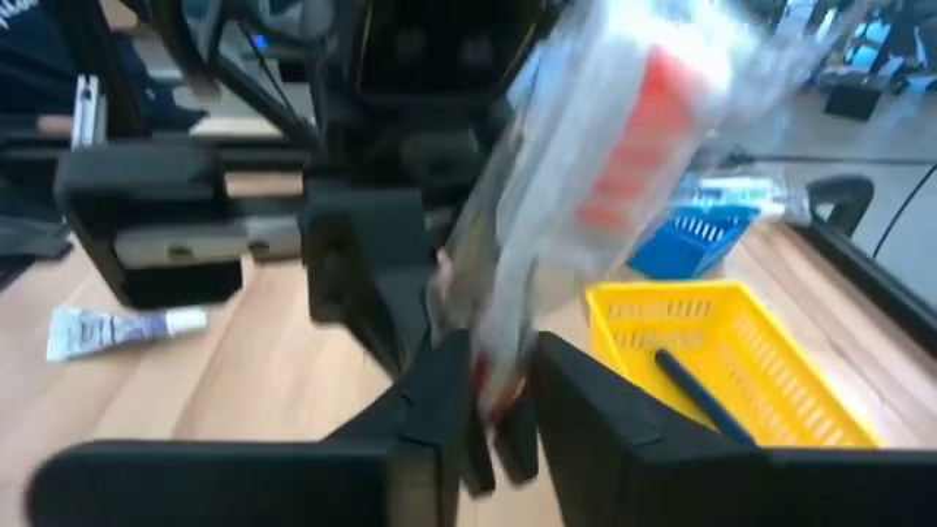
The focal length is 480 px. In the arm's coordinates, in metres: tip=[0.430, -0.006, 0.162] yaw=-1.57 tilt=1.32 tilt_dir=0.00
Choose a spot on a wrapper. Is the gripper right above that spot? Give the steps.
Wrapper: pixel (587, 191)
Going straight down, the gripper lands at: (510, 347)
Error right in the image ~ 0.010 m
Error up in the image ~ -0.005 m (as if seen from straight overhead; perspective puts the point's pixel above the landing spot)
Image right, in the arm's axes = (cos(yaw), sin(yaw)) = (cos(-1.57), sin(-1.57)) = (0.001, -1.000)
Image up, in the arm's axes = (-sin(yaw), cos(yaw)) = (1.000, 0.001)
Move = error right * image right + error up * image up = 0.010 * (0.001, -1.000) + (-0.005) * (1.000, 0.001) = (-0.005, -0.010) m
Goal = tip + move = (0.430, -0.006) + (-0.005, -0.010) = (0.425, -0.016) m
Distance to move = sqrt((-0.005)**2 + (-0.010)**2) = 0.011 m
Lined up (within 0.02 m)? 0.011 < 0.02, so yes
